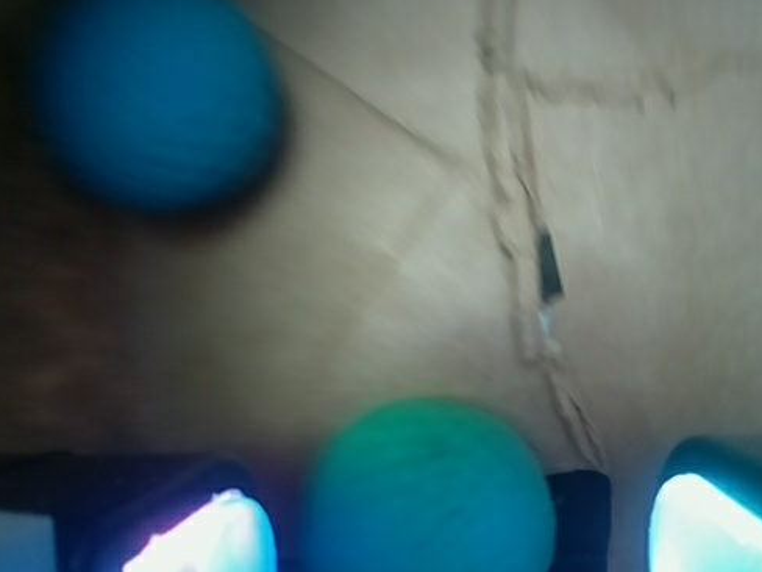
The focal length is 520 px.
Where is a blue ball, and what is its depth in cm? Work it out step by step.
Pixel: (161, 111)
Opposite edges: (36, 69), (281, 118)
Span in pixels = √((281 − 36)² + (118 − 69)²) = 250 px
True span ≈ 4.1 cm
Distance = focal length × true span ÷ span in pixels = 520 × 4.1 ÷ 250 = 8.5 cm
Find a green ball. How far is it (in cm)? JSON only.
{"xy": [428, 538], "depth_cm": 7.5}
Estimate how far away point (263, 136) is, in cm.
9.8
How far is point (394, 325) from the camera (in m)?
0.110
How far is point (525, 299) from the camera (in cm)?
10.6
